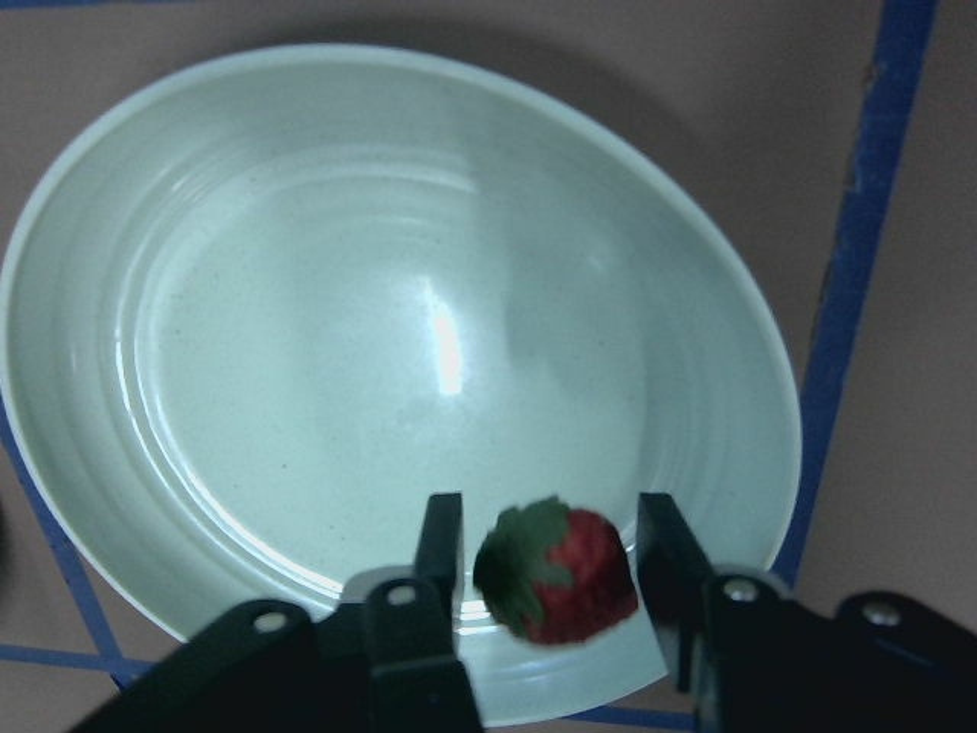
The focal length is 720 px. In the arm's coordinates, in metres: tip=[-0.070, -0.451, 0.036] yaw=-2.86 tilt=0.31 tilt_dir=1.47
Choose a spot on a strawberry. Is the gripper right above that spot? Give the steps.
Strawberry: pixel (551, 564)
Where the gripper would land: (552, 537)
Gap right in the image ≈ 0.001 m
Gap up in the image ≈ 0.009 m, after correcting for the viewing angle (in raw pixels, the point is below the landing spot)
Image right, in the arm's axes = (cos(yaw), sin(yaw)) = (cos(-2.86), sin(-2.86)) = (-0.961, -0.278)
Image up, in the arm's axes = (-sin(yaw), cos(yaw)) = (0.278, -0.961)
Move = gap right * image right + gap up * image up = 0.001 * (-0.961, -0.278) + 0.009 * (0.278, -0.961) = (0.002, -0.009) m
Goal = tip + move = (-0.070, -0.451) + (0.002, -0.009) = (-0.068, -0.460) m
Length of the move = sqrt(0.002^2 + (-0.009)^2) = 0.009 m
Lined up (within 0.02 m)? 0.009 < 0.02, so yes
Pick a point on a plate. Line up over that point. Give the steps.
Plate: pixel (324, 286)
Where the gripper would land: (552, 537)
Gap right in the image ≈ -0.060 m
Gap up in the image ≈ 0.043 m
Image right, in the arm's axes = (cos(yaw), sin(yaw)) = (cos(-2.86), sin(-2.86)) = (-0.961, -0.278)
Image up, in the arm's axes = (-sin(yaw), cos(yaw)) = (0.278, -0.961)
Move = gap right * image right + gap up * image up = -0.060 * (-0.961, -0.278) + 0.043 * (0.278, -0.961) = (0.070, -0.025) m
Goal = tip + move = (-0.070, -0.451) + (0.070, -0.025) = (0.000, -0.476) m
Length of the move = sqrt(0.070^2 + (-0.025)^2) = 0.074 m
Already lined up (within 0.02 m)? 0.074 >= 0.02, so no
